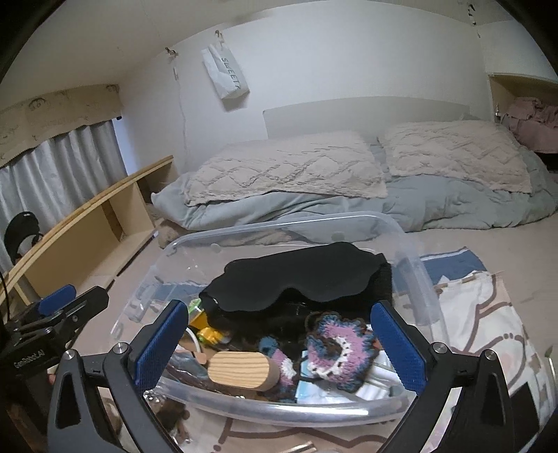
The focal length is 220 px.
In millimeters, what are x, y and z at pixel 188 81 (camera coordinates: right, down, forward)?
(-479, -822, 812)

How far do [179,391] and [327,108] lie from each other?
3.541ft

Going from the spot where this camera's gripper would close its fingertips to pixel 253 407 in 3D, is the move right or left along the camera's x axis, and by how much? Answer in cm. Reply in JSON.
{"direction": "left", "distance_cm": 2.1}

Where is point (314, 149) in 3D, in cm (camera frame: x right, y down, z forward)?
(11.2, -29.9, 66.3)

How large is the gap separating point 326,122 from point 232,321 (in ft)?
3.129

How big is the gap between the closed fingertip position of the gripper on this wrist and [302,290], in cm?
12.6

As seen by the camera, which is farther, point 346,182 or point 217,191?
point 217,191

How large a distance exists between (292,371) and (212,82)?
1168mm

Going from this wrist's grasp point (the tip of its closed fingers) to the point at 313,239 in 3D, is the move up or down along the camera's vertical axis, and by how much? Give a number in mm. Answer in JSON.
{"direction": "up", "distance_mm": 36}

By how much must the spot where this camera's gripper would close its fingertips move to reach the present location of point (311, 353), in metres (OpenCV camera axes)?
(0.028, 0.072, 0.055)

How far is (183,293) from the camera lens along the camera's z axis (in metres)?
0.357

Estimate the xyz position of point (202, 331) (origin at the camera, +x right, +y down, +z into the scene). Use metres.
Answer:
(-0.116, 0.136, 0.283)

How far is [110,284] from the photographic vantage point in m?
0.619

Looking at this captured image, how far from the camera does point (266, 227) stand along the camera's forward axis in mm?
332

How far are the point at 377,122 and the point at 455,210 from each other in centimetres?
58.3

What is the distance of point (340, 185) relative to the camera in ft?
1.984

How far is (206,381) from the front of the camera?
211 mm

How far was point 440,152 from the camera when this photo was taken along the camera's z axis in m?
0.542

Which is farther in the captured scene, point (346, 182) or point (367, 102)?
point (367, 102)

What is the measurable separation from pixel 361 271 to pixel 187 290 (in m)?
0.300

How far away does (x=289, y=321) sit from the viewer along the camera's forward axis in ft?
0.805

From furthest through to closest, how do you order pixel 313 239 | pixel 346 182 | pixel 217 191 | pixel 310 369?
pixel 217 191 → pixel 346 182 → pixel 313 239 → pixel 310 369

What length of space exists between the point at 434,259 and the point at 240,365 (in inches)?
19.49

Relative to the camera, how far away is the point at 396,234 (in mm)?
240

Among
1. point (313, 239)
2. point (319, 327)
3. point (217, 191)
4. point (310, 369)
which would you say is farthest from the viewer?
point (217, 191)

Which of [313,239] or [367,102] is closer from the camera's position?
[313,239]

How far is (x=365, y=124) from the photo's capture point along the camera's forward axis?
2.843 feet
